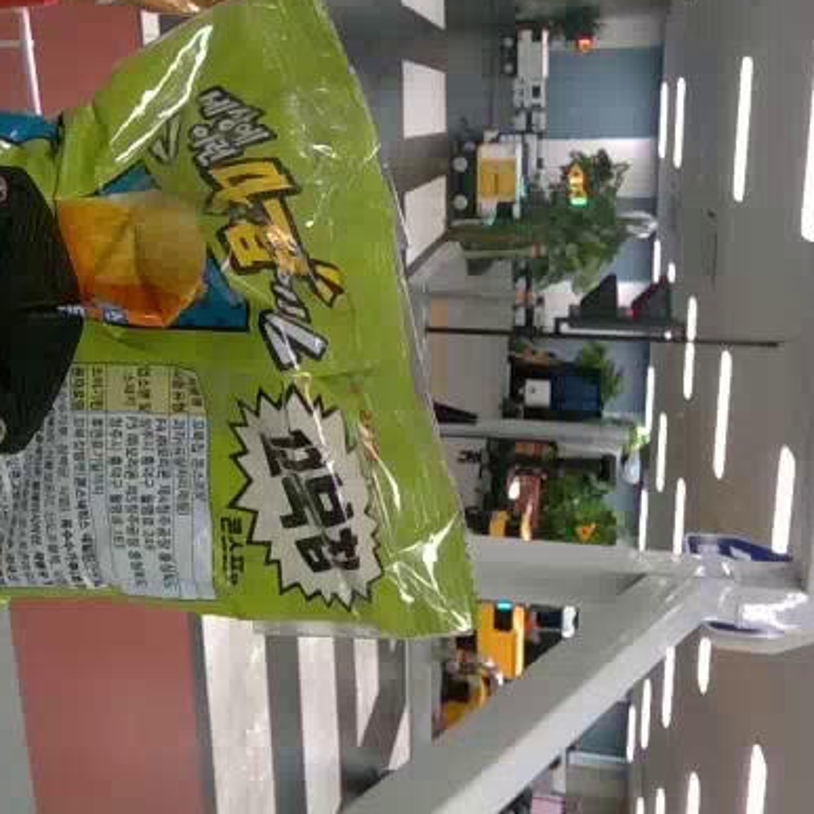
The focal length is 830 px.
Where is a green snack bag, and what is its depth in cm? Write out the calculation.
Pixel: (236, 457)
Edge pixels: (136, 596), (140, 53)
Size in the image = √((140 - 136)² + (596 - 53)²) = 543 px
True size ≈ 13.5 cm
Distance = focal length × true size / size in the image = 830 × 13.5 / 543 = 20.6 cm
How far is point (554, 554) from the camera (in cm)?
25.9
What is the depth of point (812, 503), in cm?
22.2
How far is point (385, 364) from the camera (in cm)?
19.1
